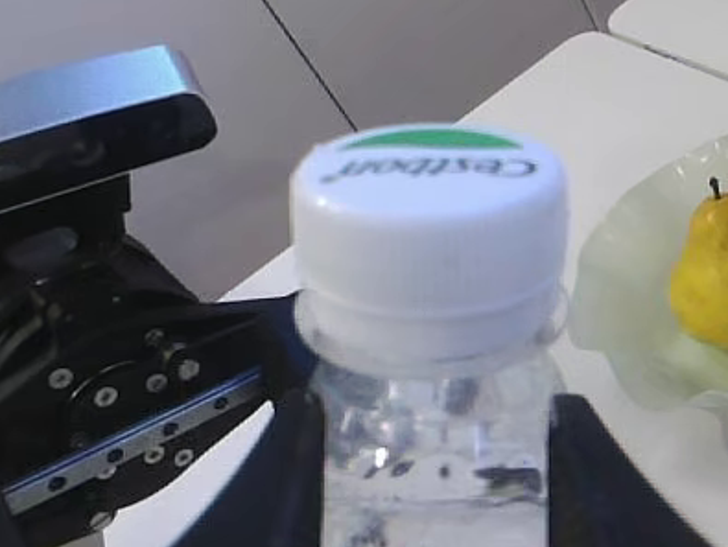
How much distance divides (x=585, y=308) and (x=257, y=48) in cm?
91.0

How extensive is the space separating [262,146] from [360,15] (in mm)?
251

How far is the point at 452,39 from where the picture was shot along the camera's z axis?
55.55 inches

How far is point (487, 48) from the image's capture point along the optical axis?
1434 millimetres

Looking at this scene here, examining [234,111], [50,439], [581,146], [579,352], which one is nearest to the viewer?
[50,439]

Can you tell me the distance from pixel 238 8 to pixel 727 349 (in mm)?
990

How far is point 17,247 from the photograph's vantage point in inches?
10.74

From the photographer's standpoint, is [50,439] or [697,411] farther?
[697,411]

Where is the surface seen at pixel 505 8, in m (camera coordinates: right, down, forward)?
(0.225, -0.423, 1.409)

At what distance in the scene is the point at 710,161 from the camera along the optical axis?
575mm

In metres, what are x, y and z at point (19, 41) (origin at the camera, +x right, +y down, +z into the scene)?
(-0.463, -0.315, 1.260)

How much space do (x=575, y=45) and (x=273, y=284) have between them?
379 mm

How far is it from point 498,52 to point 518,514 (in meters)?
1.409

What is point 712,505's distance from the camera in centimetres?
46.5

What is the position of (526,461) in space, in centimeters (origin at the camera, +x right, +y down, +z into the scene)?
(1.9, 2.1, 10.3)

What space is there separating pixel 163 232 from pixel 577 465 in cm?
137.6

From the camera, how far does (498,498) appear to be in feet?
0.335

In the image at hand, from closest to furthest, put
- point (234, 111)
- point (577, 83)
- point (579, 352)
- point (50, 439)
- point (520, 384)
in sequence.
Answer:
point (520, 384), point (50, 439), point (579, 352), point (577, 83), point (234, 111)

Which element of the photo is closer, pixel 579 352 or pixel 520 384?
pixel 520 384

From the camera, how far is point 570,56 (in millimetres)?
869

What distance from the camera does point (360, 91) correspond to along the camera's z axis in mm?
1410

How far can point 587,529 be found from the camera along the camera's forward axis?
0.084 metres

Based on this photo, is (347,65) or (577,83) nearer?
(577,83)
